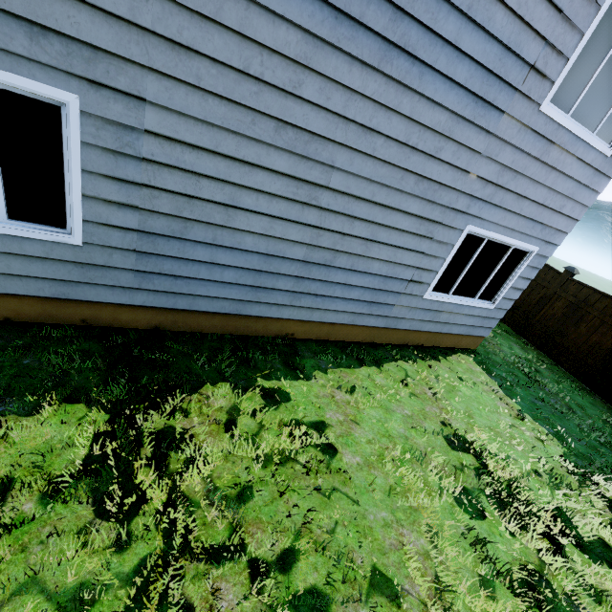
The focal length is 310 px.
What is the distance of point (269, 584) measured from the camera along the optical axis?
2318 millimetres

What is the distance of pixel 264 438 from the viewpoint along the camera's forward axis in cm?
341

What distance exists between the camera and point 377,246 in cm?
450

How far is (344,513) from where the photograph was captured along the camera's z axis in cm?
299

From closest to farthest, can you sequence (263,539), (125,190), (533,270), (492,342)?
1. (263,539)
2. (125,190)
3. (533,270)
4. (492,342)

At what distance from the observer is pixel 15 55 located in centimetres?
237

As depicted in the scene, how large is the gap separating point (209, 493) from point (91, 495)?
3.03ft

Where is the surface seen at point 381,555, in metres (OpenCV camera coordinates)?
(0.69, 2.29, 2.81)

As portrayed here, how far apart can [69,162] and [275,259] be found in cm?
231

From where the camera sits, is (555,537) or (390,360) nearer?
(555,537)

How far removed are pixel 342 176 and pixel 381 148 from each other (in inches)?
21.7

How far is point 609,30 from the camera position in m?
3.77

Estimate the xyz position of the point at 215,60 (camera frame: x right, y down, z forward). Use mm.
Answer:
(-813, -2207, 2754)

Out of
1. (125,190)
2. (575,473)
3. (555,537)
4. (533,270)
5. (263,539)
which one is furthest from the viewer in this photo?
(533,270)

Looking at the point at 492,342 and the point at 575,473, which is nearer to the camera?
the point at 575,473

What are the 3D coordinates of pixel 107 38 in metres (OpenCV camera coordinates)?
(-1.60, -2.15, 2.46)

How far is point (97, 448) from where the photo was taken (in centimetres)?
272

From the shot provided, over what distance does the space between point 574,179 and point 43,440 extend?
7.73 m

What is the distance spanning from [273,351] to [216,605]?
2808 mm

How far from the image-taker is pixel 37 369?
314cm

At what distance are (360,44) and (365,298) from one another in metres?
3.21

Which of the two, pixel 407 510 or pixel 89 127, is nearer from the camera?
pixel 89 127

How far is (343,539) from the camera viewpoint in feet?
9.23
